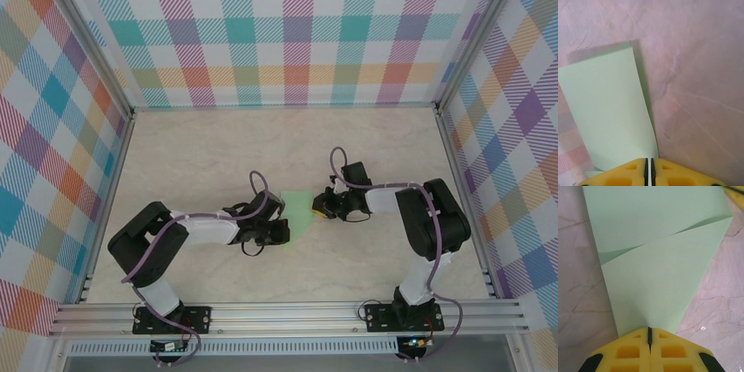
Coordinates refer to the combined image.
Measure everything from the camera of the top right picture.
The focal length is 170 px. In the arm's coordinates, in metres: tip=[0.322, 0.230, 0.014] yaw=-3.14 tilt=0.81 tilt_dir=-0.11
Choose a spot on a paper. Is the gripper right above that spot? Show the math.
Paper: at (606, 111)
Spot straight below the gripper: (655, 162)
Gap right in the image ≈ -0.044 m
Gap up in the image ≈ 0.019 m
Image right, in the arm's axes = (cos(yaw), sin(yaw)) = (cos(-3.14), sin(-3.14)) = (-1.000, -0.002)
Image up, in the arm's axes = (-sin(yaw), cos(yaw)) = (0.002, -1.000)
Move = gap right × image right + gap up × image up = -0.044 × (-1.000, -0.002) + 0.019 × (0.002, -1.000) = (0.044, -0.019) m
Target = tip + move = (0.322, 0.230) + (0.044, -0.019) = (0.366, 0.211) m
Distance to move = √(0.044² + (-0.019)²) = 0.048 m
Lined up (within 0.02 m)? 0.048 ≥ 0.02, so no
